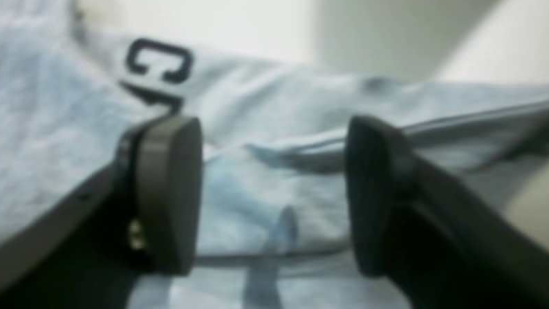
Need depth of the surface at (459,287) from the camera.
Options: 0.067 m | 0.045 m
0.067 m
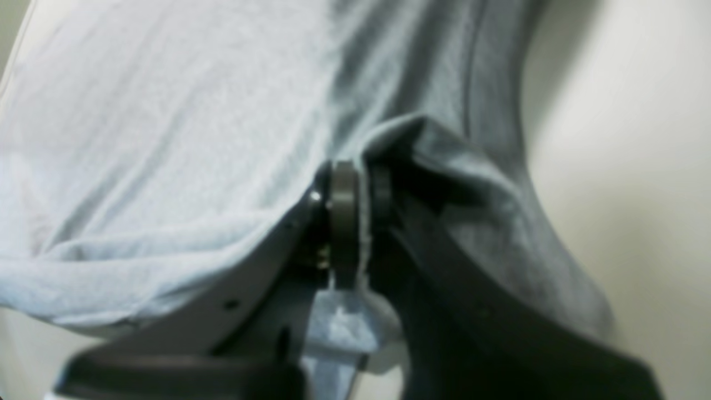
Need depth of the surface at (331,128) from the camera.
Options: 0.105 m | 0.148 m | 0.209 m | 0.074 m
0.148 m
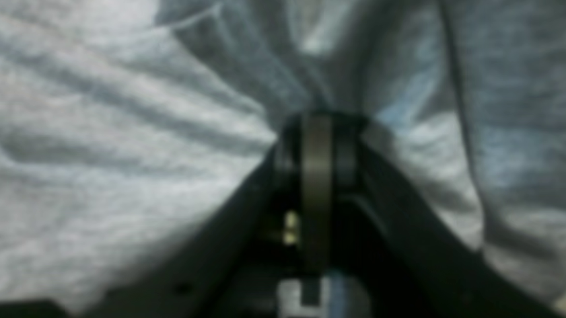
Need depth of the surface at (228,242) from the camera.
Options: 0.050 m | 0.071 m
0.071 m
